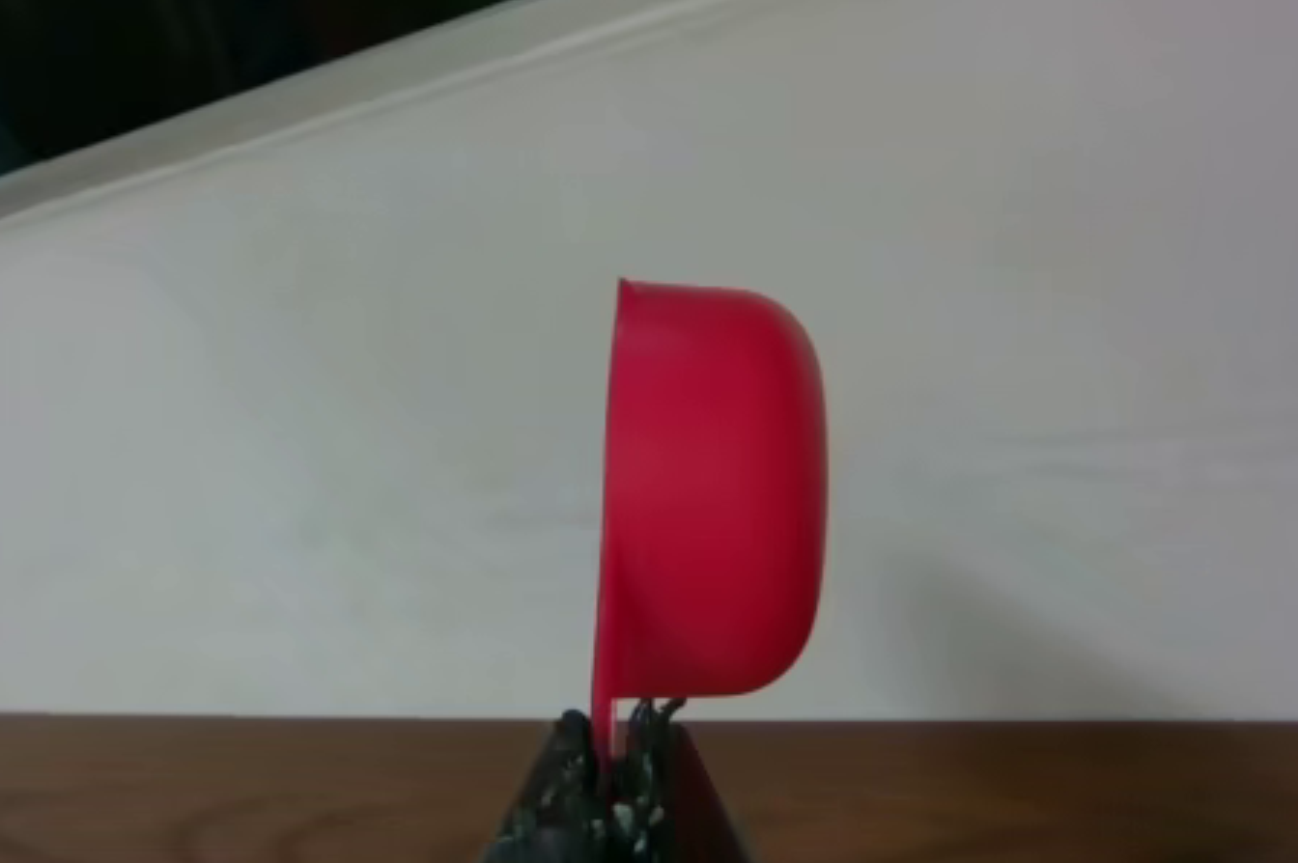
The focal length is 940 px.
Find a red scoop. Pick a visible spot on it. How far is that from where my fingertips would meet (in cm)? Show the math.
Where the fingertips would meet: pixel (594, 824), depth ~ 9.5 cm
Red scoop: pixel (711, 554), depth ~ 9.1 cm
Forward = object depth - fingertip depth = 9.1 - 9.5 = -0.4 cm
Right of the fingertips ~ 1.1 cm
Down from the fingertips ~ -2.8 cm
Total distance = sqrt(forward**2 + right**2 + down**2) = sqrt((-0.4)**2 + 1.1**2 + (-2.8)**2) = 3.0 cm
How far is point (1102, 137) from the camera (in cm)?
33.5
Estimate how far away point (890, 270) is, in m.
0.380
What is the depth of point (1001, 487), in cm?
41.1
